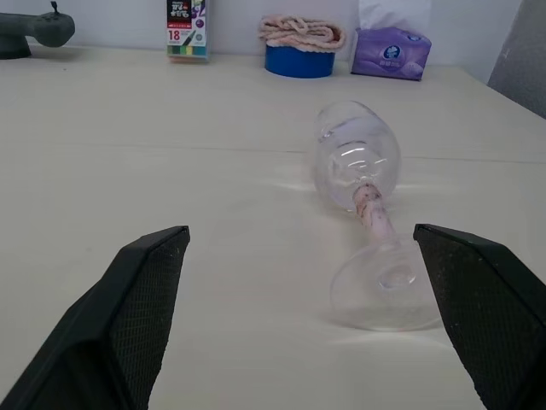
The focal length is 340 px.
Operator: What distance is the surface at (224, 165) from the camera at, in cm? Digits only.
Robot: 30
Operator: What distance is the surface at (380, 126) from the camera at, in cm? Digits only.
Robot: 24
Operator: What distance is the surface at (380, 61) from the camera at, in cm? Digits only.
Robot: 57
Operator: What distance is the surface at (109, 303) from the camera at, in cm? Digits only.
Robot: 6
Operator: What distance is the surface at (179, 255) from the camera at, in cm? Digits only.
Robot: 10
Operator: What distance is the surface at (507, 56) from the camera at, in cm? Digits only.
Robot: 64
